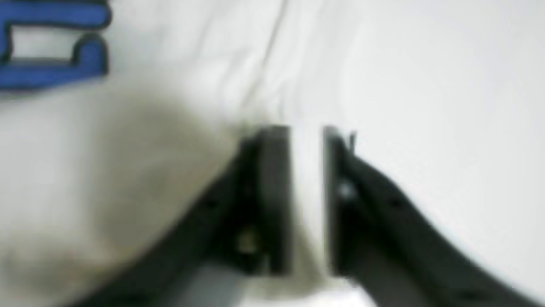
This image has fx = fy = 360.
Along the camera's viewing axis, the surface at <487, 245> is 19 cm out.
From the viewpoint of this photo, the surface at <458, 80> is 20 cm away.
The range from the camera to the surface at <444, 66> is 20 cm.
